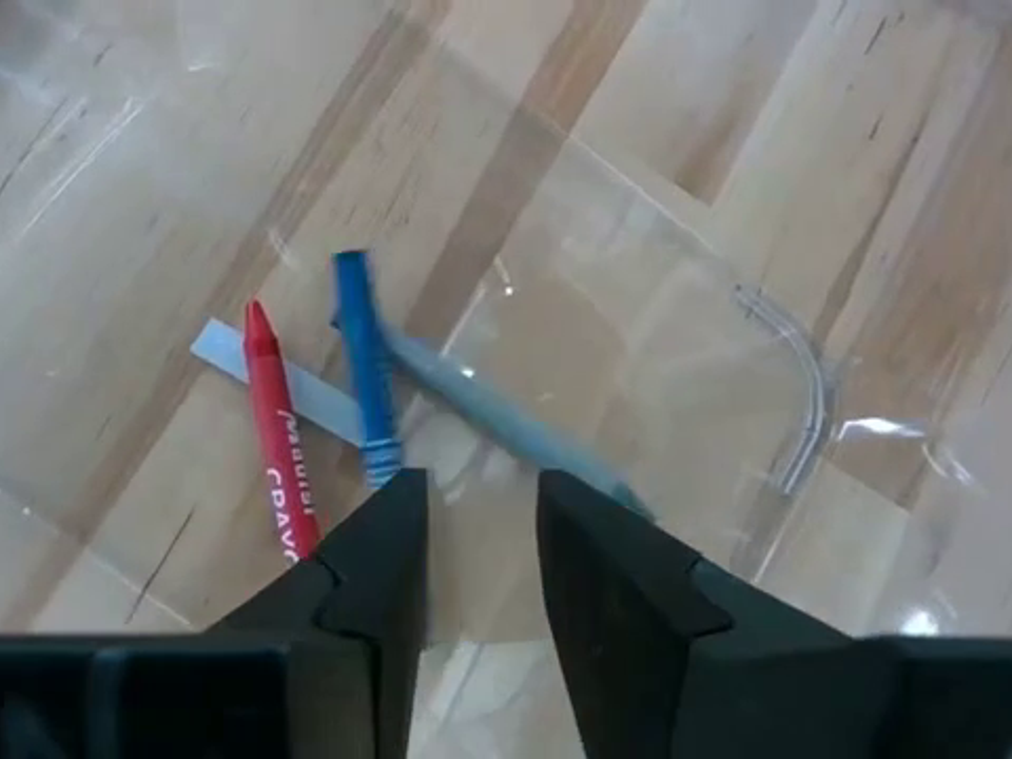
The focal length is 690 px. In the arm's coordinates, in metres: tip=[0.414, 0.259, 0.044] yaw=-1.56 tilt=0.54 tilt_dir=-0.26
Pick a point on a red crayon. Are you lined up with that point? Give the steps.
Red crayon: at (273, 410)
Spot straight below the gripper: (440, 504)
Error right in the image ≈ -0.039 m
Error up in the image ≈ 0.019 m
Image right, in the arm's axes = (cos(yaw), sin(yaw)) = (cos(-1.56), sin(-1.56)) = (0.011, -1.000)
Image up, in the arm's axes = (-sin(yaw), cos(yaw)) = (1.000, 0.011)
Move = error right * image right + error up * image up = -0.039 * (0.011, -1.000) + 0.019 * (1.000, 0.011) = (0.019, 0.039) m
Target = tip + move = (0.414, 0.259) + (0.019, 0.039) = (0.433, 0.298) m
Length of the move = sqrt(0.019^2 + 0.039^2) = 0.043 m
Lined up (within 0.02 m)? 0.043 >= 0.02, so no
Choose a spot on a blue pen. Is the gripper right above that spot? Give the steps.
Blue pen: at (380, 450)
Spot straight below the gripper: (440, 504)
Error right in the image ≈ -0.015 m
Error up in the image ≈ 0.012 m
Image right, in the arm's axes = (cos(yaw), sin(yaw)) = (cos(-1.56), sin(-1.56)) = (0.011, -1.000)
Image up, in the arm's axes = (-sin(yaw), cos(yaw)) = (1.000, 0.011)
Move = error right * image right + error up * image up = -0.015 * (0.011, -1.000) + 0.012 * (1.000, 0.011) = (0.012, 0.015) m
Target = tip + move = (0.414, 0.259) + (0.012, 0.015) = (0.426, 0.274) m
Length of the move = sqrt(0.012^2 + 0.015^2) = 0.019 m
Lined up (within 0.02 m)? 0.019 < 0.02, so yes
